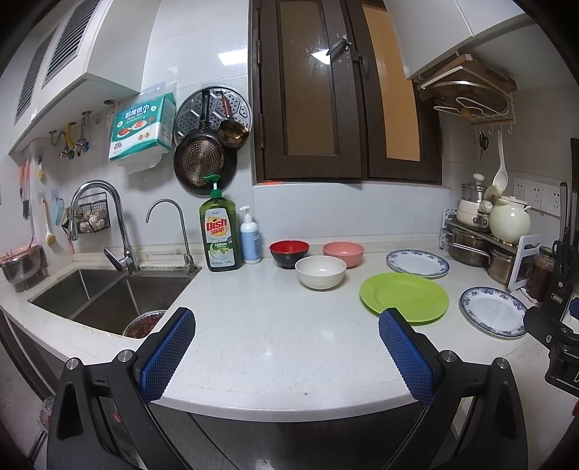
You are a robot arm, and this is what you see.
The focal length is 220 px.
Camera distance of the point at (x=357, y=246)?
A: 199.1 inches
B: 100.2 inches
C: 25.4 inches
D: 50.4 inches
C

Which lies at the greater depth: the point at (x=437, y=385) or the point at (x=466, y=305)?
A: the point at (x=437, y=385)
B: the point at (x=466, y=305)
B

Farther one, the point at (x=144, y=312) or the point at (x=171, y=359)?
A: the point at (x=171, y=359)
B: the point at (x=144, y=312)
B

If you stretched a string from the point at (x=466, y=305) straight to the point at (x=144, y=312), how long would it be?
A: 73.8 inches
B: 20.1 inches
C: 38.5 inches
C

